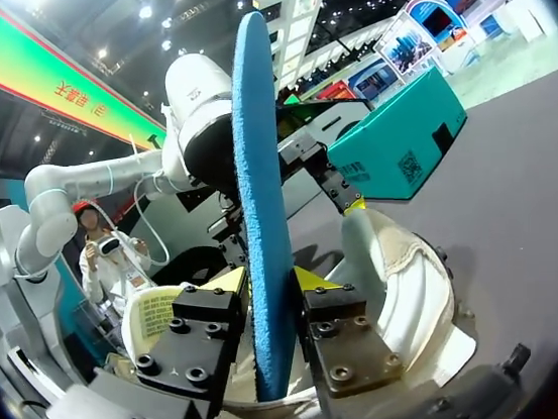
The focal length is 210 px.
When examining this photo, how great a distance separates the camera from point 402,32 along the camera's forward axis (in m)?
4.025

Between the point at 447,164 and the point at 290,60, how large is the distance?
8.129 metres

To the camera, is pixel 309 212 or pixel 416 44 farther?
pixel 416 44

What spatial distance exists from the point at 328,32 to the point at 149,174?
339.69 inches

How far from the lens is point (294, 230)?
0.704 m

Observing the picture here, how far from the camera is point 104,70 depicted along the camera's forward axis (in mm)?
3147

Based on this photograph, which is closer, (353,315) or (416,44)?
(353,315)

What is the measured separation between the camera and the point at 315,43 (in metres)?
6.096

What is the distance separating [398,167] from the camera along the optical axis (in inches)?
11.78

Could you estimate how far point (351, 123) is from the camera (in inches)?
102.92

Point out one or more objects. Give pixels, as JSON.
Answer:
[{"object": "sneaker", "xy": [406, 283]}, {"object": "insole", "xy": [258, 162]}]

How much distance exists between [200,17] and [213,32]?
71.1 centimetres

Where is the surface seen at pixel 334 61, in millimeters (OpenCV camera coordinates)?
(2183, -5520, 6470)

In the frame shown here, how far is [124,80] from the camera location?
3837 mm

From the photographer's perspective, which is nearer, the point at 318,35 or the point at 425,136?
the point at 425,136

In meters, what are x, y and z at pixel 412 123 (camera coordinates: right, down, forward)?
(0.233, -0.141, 0.296)

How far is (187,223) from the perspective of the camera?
98.46 inches

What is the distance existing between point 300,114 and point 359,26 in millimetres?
7234
